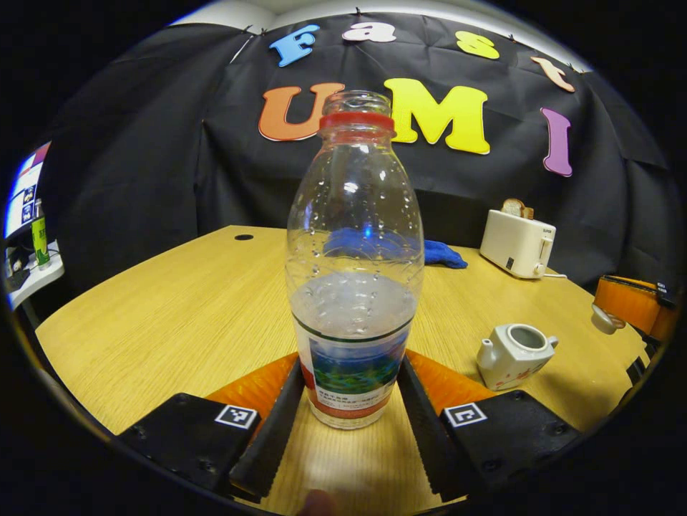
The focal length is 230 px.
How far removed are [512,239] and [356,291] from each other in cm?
45.7

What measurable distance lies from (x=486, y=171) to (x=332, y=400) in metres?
0.633

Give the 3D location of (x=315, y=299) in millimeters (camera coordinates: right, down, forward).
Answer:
(-10, 17, 82)

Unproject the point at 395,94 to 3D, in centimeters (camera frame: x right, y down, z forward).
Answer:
(13.7, -52.1, 46.7)

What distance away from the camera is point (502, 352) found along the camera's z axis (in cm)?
13.2

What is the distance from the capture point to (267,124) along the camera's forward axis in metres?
0.605

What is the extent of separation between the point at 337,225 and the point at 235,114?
0.877 metres

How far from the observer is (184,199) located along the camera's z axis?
68.0 centimetres

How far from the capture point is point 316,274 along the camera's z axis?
80 millimetres

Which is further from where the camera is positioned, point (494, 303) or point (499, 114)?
point (499, 114)

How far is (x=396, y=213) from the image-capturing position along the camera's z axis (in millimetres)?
76

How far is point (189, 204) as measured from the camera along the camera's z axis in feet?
2.319

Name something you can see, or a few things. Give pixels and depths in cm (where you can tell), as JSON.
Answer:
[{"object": "wooden table", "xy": [184, 315], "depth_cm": 22.8}, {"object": "white teapot", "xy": [514, 355], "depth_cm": 11.9}, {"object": "green bottle", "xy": [39, 236]}, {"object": "clear water bottle", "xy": [353, 287]}, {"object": "teapot lid", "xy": [606, 319]}]

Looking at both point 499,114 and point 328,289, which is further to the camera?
point 499,114

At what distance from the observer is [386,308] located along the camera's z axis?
0.266ft

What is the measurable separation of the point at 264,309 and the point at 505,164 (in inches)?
26.12

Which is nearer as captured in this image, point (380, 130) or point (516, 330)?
point (380, 130)

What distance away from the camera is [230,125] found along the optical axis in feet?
2.007
